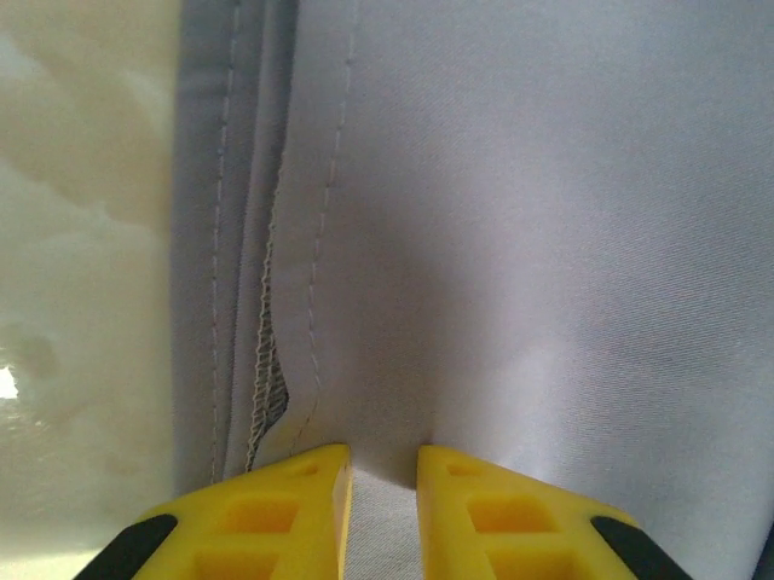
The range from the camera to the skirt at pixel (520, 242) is nine centimetres.
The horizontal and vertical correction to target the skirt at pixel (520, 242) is three centimetres to the right and four centimetres up.
